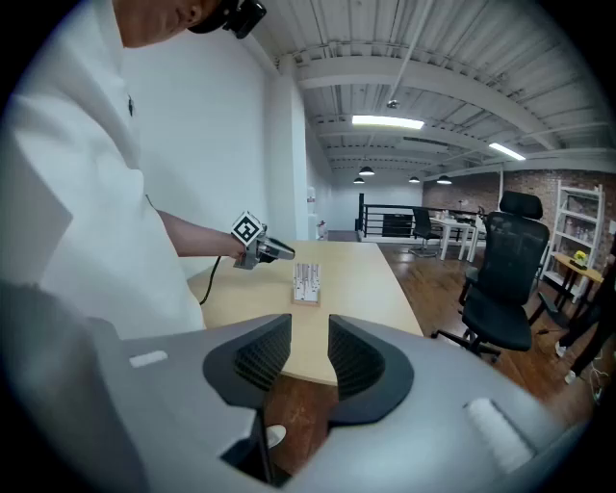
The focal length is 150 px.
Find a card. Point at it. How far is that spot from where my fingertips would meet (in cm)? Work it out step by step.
Where the fingertips would meet: pixel (301, 313), depth ≈ 10.7 cm
Card: pixel (306, 279), depth ≈ 48.3 cm
Forward = object depth - fingertip depth = 48.3 - 10.7 = 37.6 cm
Right of the fingertips ≈ -0.8 cm
Down from the fingertips ≈ 6.3 cm
Total distance = √(forward² + right² + down²) = √(37.6² + (-0.8)² + 6.3²) = 38.1 cm
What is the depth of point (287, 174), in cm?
139.4
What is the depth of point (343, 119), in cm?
268.7
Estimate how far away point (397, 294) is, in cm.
50.7
